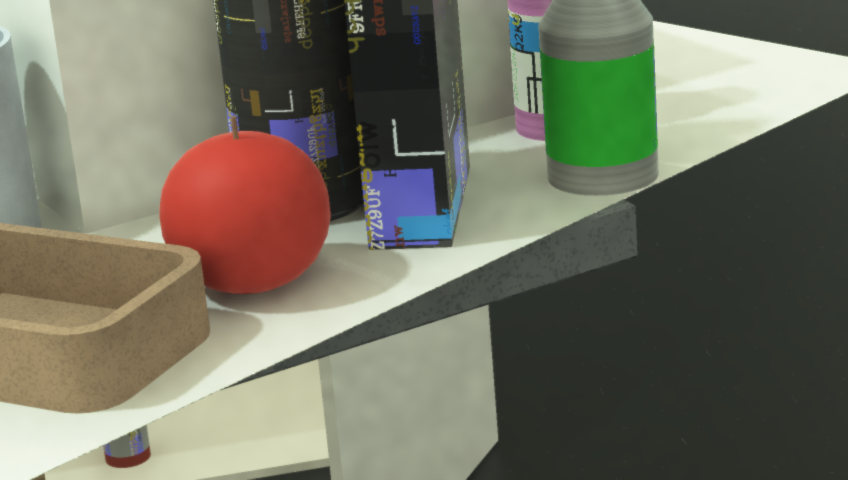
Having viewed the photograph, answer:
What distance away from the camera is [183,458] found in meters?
2.488

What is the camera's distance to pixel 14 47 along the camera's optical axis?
1.006m

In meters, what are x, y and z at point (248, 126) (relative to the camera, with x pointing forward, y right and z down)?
(0.957, -0.084, -0.054)

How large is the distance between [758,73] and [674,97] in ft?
0.196

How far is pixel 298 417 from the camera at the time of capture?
2566 mm

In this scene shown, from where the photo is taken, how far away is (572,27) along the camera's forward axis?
3.127 ft

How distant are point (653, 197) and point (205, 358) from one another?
2.410 m

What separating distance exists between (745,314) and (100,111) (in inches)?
74.98

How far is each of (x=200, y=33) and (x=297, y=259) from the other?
0.540 feet

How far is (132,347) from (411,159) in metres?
0.175

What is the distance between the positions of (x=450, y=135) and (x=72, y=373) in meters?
0.233

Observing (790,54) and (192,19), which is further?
(790,54)

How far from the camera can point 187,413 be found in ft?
8.536

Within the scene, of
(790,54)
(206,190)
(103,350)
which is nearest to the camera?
(103,350)

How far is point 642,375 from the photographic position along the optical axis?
2.624 m

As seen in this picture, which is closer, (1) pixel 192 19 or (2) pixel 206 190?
(2) pixel 206 190

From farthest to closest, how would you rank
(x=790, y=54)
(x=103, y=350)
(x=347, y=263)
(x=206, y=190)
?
(x=790, y=54) → (x=347, y=263) → (x=206, y=190) → (x=103, y=350)

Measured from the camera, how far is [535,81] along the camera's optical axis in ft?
3.436

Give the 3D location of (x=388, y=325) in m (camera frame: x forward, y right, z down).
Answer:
(0.915, -0.016, 0.039)

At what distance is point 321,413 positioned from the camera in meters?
2.571

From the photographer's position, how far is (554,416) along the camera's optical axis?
8.325 ft

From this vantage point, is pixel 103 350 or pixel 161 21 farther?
pixel 161 21

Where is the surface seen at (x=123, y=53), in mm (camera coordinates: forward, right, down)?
(970, -145, -90)
